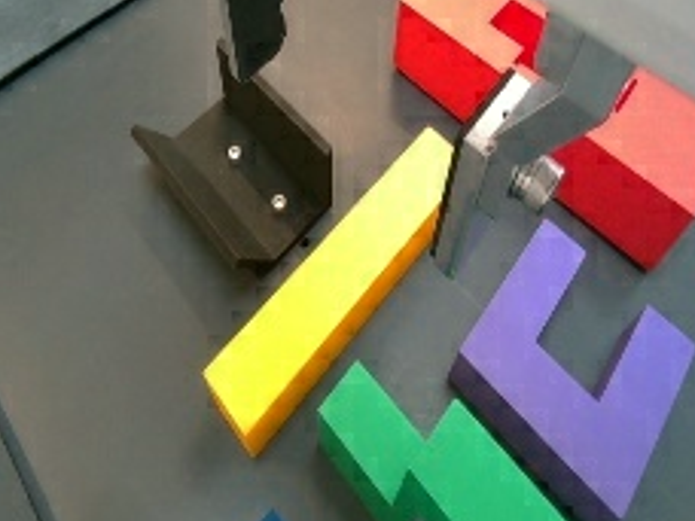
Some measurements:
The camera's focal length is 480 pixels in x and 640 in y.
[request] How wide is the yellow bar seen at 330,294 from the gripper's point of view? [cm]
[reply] Just about 4.9 cm.
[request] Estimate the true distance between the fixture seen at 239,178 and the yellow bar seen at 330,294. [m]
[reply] They're about 0.116 m apart.
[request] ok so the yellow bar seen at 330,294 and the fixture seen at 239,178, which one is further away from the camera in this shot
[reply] the fixture
